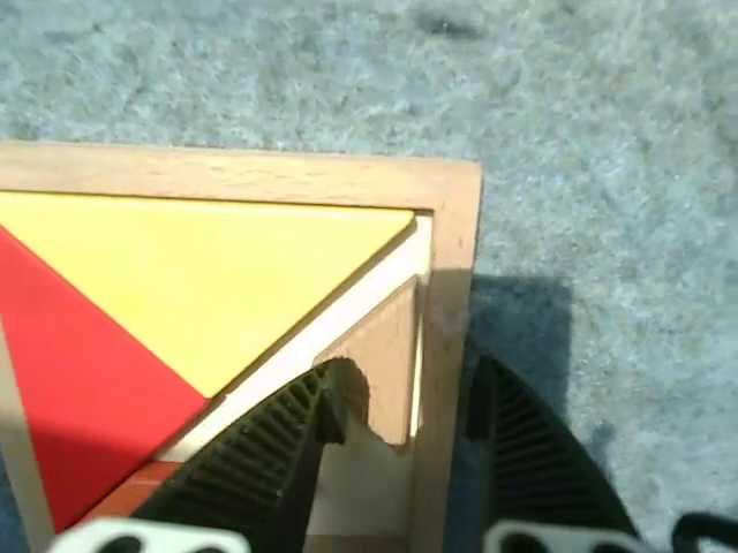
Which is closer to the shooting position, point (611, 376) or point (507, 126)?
point (507, 126)

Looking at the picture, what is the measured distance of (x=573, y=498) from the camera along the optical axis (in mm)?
82

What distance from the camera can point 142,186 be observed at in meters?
0.112

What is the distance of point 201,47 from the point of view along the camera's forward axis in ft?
0.360

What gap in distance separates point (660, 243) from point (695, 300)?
18mm

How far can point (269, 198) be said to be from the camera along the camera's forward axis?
112 mm

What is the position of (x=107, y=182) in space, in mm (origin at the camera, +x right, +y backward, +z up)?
(-59, -112, 20)

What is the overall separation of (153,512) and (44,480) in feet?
0.289

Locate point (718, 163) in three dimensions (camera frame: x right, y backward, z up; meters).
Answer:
(0.074, -0.114, 0.025)

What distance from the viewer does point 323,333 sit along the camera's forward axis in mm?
130

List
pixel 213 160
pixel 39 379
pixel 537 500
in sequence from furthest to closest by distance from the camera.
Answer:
pixel 39 379 > pixel 213 160 > pixel 537 500

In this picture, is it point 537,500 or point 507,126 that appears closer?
point 537,500

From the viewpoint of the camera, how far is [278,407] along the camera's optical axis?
0.105 m

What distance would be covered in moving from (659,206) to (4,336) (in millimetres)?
157

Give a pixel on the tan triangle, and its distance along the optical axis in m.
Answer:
(391, 347), 0.124 m

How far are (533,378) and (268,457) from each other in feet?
0.242

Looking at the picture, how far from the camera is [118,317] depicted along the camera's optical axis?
0.122 metres

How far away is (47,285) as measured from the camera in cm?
12.0

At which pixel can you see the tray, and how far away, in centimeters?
(232, 177), 11.1 centimeters
